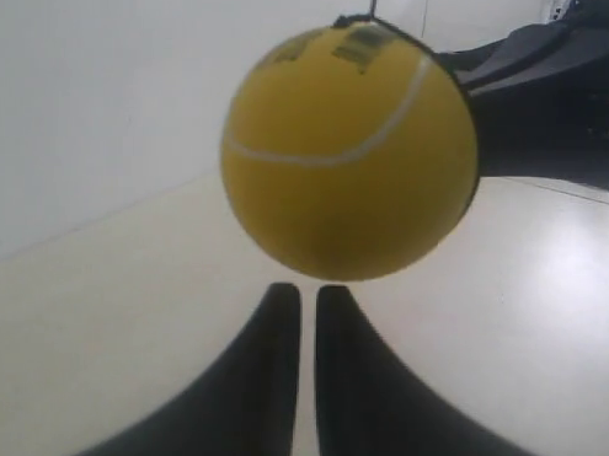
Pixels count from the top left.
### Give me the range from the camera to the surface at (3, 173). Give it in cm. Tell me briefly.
Maybe 51.6cm.

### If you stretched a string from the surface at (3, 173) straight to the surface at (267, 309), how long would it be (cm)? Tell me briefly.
My estimate is 48.5cm.

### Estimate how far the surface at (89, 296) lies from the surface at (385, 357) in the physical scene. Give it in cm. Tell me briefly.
roughly 46.0cm

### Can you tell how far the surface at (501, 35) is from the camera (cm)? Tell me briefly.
It's about 110.7cm away.

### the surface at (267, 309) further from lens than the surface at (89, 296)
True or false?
False

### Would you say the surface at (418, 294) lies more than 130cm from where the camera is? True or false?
False

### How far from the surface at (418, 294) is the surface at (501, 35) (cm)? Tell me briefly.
Around 76.0cm.

